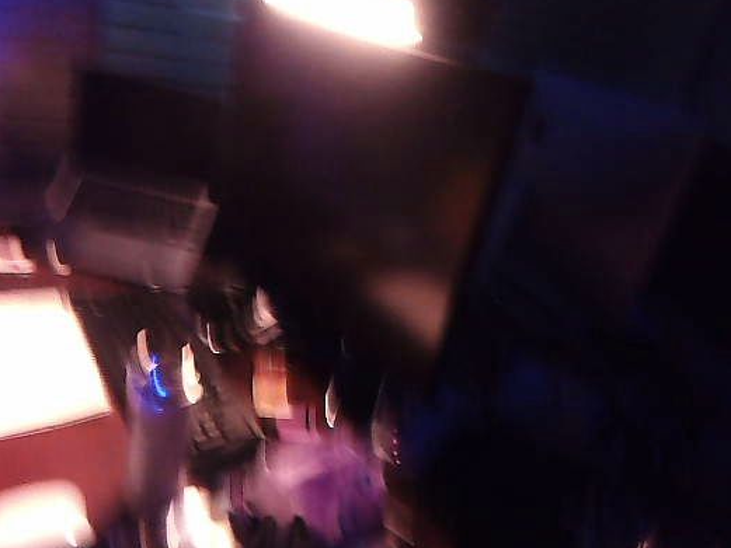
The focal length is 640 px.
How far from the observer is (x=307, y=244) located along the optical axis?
39.56 inches

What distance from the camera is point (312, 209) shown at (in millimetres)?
987

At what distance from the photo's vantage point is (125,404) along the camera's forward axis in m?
0.86

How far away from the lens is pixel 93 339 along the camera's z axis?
966mm

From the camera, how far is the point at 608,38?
1442 mm

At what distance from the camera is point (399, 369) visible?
2.802 feet

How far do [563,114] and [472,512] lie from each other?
864 mm

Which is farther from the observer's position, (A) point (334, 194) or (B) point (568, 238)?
(B) point (568, 238)

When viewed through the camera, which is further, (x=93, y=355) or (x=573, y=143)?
(x=573, y=143)

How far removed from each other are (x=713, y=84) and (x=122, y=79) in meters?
1.14

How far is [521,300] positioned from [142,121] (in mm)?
883

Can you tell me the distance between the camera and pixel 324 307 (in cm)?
99.0

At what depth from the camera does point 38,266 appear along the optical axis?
1.14 metres

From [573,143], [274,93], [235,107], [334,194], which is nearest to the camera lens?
[334,194]

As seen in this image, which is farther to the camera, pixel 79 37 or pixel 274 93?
pixel 79 37

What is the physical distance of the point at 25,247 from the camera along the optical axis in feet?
3.91

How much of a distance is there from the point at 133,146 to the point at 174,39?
360 millimetres

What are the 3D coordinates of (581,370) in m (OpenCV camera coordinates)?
(0.392, 0.176, 1.176)

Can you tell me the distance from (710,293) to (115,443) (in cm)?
102.9

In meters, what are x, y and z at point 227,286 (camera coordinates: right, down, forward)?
(-0.238, 0.022, 1.096)

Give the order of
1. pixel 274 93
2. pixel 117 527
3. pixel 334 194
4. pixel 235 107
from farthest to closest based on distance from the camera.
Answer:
1. pixel 235 107
2. pixel 274 93
3. pixel 334 194
4. pixel 117 527

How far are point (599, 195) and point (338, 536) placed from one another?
0.86 m

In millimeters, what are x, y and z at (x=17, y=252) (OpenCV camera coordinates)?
(-644, -39, 1165)
